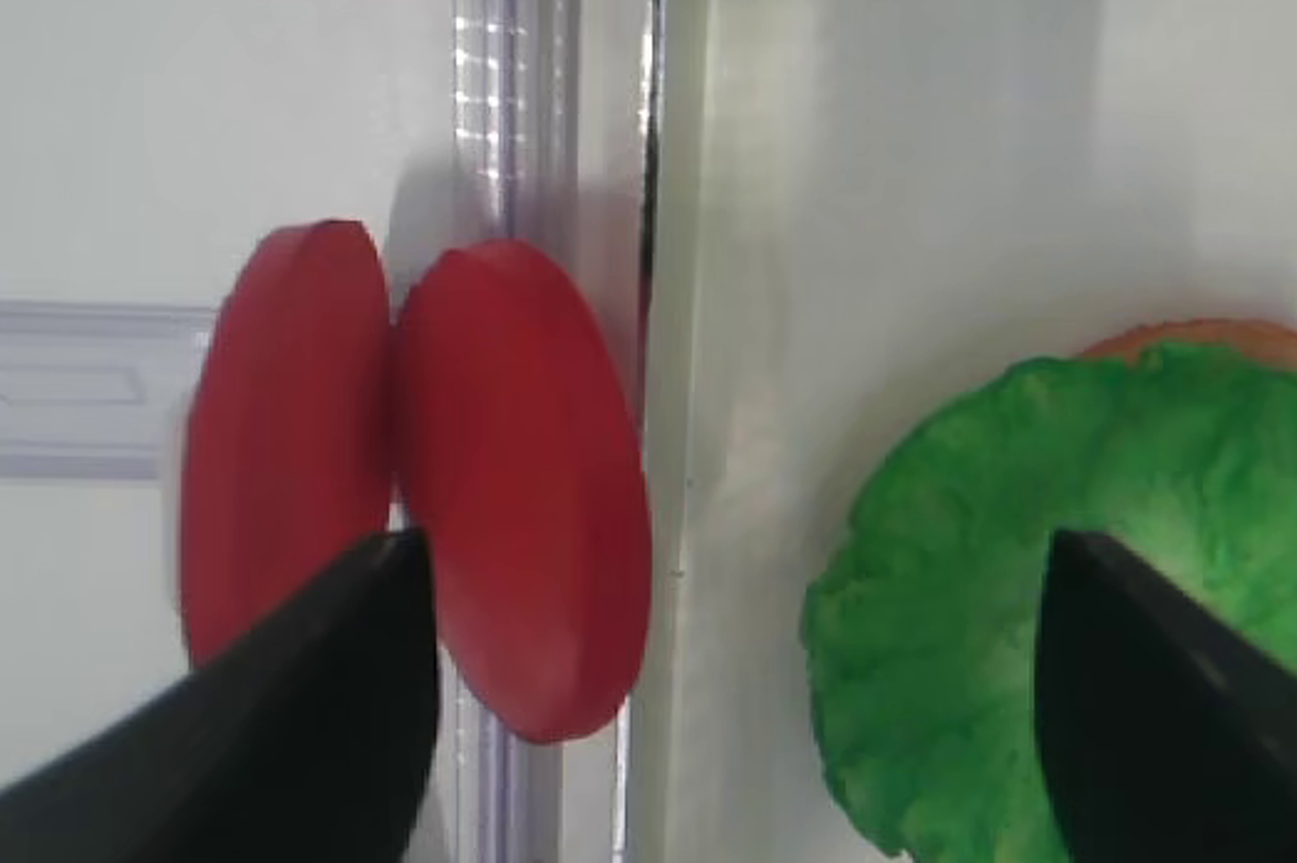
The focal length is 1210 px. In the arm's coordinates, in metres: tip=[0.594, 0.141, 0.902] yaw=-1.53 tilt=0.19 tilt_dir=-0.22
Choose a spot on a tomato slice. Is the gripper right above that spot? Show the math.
Tomato slice: pixel (519, 469)
Spot straight below the gripper: (700, 328)
Offset right in the image ≈ -0.028 m
Offset up in the image ≈ -0.007 m
Image right, in the arm's axes = (cos(yaw), sin(yaw)) = (cos(-1.53), sin(-1.53)) = (0.041, -0.999)
Image up, in the arm's axes = (-sin(yaw), cos(yaw)) = (0.999, 0.041)
Move = offset right × image right + offset up × image up = -0.028 × (0.041, -0.999) + (-0.007) × (0.999, 0.041) = (-0.008, 0.028) m
Goal = tip + move = (0.594, 0.141) + (-0.008, 0.028) = (0.586, 0.169) m
Length of the move = √((-0.008)² + 0.028²) = 0.029 m
Lined up (within 0.02 m)? 0.029 ≥ 0.02, so no
